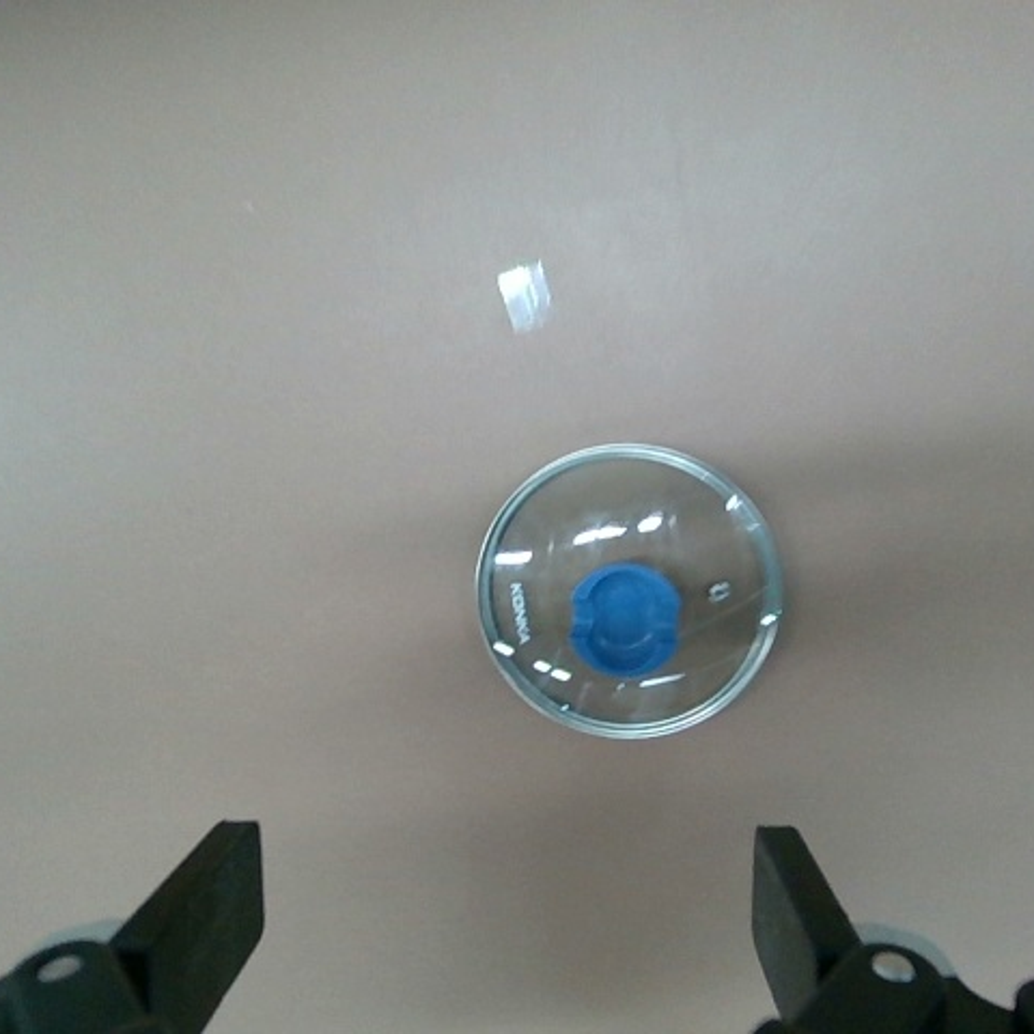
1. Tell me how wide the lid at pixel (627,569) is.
About 169 mm.
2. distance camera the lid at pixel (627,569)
About 440 mm.
